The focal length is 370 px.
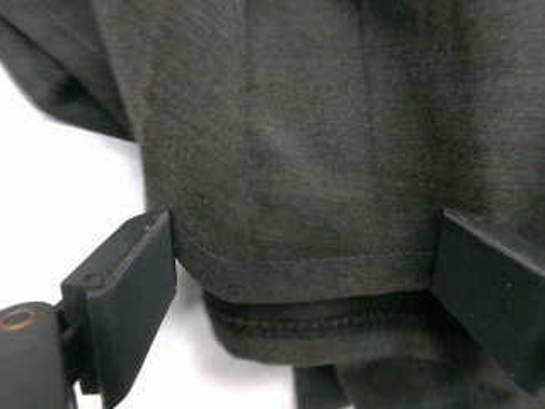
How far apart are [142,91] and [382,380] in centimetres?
11.2

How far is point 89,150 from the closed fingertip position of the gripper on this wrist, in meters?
0.083

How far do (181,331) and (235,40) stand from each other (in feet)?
0.325

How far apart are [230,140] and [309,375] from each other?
9.3 centimetres

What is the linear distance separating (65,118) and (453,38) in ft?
0.409

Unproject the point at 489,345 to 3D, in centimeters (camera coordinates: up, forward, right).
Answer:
(-3.1, 8.0, 4.7)

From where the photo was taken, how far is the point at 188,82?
93mm

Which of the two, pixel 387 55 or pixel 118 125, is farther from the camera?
pixel 118 125

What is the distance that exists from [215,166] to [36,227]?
0.227 feet

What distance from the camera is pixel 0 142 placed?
120 millimetres

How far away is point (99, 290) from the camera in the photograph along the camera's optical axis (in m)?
0.062

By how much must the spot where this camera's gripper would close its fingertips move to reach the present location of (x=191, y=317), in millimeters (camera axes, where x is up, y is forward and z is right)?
(-35, 23, -41)

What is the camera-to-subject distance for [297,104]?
0.109 metres

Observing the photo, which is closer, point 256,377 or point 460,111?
point 460,111

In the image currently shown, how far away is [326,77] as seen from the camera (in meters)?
0.111

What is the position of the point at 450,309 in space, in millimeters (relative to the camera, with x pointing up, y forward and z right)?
(-26, 92, 45)

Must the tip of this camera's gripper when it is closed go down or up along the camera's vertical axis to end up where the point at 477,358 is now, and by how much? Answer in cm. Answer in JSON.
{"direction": "down", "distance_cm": 3.7}

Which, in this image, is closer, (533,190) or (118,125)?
(533,190)

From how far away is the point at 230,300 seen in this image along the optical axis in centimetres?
9.6

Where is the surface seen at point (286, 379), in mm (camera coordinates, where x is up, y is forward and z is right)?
(-66, 140, 6)

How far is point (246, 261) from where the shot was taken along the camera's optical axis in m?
0.097

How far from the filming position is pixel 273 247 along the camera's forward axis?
0.324ft

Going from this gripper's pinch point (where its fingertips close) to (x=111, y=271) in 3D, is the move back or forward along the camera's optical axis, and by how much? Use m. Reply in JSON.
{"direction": "back", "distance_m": 0.045}

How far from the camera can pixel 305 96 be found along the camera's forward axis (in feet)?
0.360
